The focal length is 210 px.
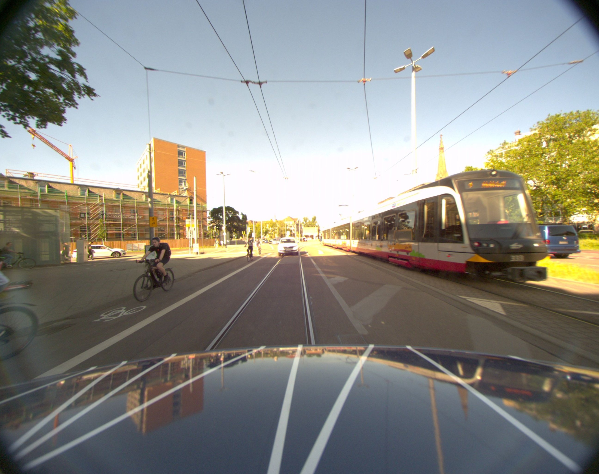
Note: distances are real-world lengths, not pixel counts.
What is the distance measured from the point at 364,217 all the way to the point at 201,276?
10.7 m

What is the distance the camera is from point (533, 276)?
467 centimetres

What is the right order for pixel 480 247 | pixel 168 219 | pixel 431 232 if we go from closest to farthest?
pixel 480 247 → pixel 431 232 → pixel 168 219

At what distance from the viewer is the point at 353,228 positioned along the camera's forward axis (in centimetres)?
1778

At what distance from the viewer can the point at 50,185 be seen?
132 feet

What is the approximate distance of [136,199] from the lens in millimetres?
47434

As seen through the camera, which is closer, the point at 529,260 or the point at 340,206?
the point at 529,260

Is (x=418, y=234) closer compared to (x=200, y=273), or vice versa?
(x=418, y=234)

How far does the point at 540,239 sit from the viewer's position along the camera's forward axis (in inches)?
202

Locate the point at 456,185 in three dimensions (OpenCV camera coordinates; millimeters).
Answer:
(4455, -1539, 6028)

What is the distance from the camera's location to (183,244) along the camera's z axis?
49.6 m

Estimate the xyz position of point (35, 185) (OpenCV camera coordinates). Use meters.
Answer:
(-49.68, -10.13, 39.36)

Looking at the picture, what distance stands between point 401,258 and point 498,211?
3.51 metres

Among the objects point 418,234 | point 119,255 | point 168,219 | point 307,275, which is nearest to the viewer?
point 418,234

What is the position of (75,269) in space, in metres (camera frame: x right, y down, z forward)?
(-14.37, 1.93, 13.44)

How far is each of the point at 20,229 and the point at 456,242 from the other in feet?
81.5

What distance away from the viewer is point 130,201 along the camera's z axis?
155ft

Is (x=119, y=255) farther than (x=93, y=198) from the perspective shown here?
No

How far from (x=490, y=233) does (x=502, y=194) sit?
2.42 meters

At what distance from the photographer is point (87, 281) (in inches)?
359

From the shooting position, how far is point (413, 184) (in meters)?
15.4

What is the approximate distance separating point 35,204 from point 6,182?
4467 millimetres

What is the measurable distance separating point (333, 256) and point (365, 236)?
12.1ft
